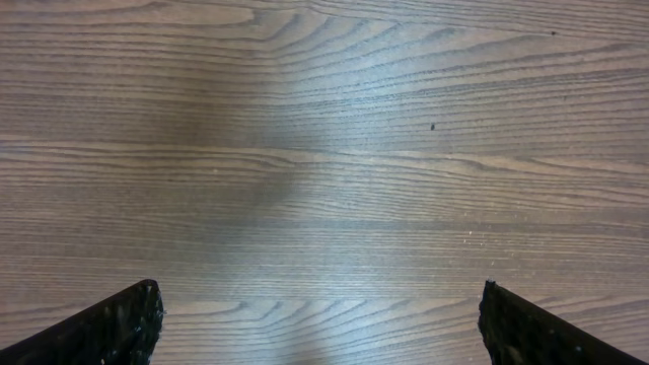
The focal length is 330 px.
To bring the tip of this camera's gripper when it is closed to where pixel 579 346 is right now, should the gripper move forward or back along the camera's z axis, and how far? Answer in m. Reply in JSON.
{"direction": "back", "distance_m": 0.034}

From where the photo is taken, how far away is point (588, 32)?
1.063ft

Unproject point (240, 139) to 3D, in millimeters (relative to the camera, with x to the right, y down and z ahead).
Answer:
(-80, -41, 312)

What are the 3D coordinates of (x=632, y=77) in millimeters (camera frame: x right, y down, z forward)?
(318, -109, 339)

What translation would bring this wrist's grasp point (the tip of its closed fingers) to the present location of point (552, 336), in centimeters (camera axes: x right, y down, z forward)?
(4.7, -0.2, -2.9)

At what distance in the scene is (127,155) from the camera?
0.305 m

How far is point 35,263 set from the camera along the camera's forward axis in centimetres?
31.7

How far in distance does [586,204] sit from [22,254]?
58.7cm

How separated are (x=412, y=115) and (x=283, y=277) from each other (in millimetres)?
211

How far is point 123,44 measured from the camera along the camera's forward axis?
11.22 inches

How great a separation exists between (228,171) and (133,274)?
14.4 cm

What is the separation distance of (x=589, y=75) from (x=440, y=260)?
24.3 centimetres

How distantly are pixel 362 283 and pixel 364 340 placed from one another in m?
0.071

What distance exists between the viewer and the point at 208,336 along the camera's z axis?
0.352m

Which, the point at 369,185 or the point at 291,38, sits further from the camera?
the point at 369,185

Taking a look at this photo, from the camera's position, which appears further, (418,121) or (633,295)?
(633,295)

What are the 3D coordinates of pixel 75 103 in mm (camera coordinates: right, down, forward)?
(-223, -71, 291)

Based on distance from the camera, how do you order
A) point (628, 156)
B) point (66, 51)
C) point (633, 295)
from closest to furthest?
point (66, 51) → point (628, 156) → point (633, 295)

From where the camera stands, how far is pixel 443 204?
0.347m

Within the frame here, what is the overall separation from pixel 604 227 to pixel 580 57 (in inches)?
7.65

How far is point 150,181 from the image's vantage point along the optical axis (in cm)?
31.2

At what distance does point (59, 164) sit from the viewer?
0.300m

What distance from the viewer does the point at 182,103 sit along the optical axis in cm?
30.0

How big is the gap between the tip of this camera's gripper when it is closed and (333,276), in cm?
26.5

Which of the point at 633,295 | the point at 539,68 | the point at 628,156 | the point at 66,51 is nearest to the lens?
the point at 66,51

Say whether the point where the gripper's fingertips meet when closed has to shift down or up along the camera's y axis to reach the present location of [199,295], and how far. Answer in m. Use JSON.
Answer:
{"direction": "down", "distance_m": 0.083}
